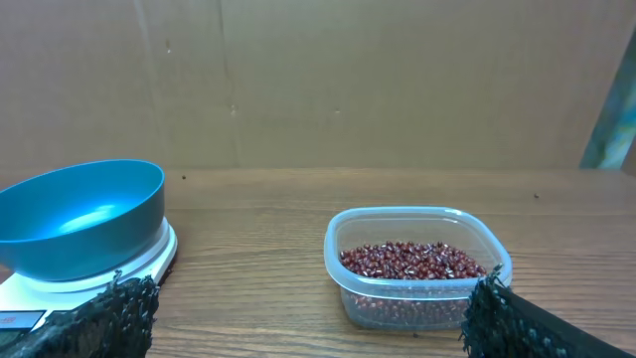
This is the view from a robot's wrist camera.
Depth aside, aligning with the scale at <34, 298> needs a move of 0.272 metres left and 0.163 metres down.
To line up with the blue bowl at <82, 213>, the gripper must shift left.
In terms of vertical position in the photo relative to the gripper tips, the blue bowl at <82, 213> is further up.
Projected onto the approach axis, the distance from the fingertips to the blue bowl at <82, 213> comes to 0.266 metres.
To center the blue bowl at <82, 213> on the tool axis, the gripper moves 0.288 metres left and 0.133 metres down.
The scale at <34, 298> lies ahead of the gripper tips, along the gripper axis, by 0.158 metres.
